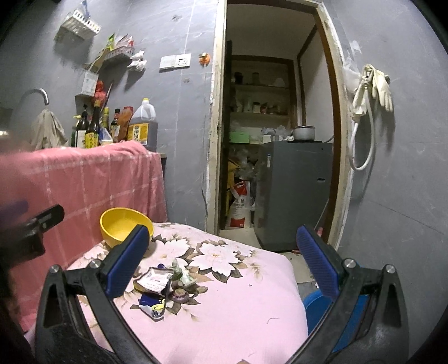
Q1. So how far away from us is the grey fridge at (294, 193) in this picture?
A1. 1129 millimeters

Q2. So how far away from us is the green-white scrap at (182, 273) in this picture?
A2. 298 millimeters

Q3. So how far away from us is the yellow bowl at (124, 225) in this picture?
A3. 404 millimeters

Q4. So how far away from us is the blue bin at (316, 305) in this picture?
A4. 307 millimeters

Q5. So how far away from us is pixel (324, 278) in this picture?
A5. 65 millimeters

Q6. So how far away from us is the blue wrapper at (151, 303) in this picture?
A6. 208 millimeters

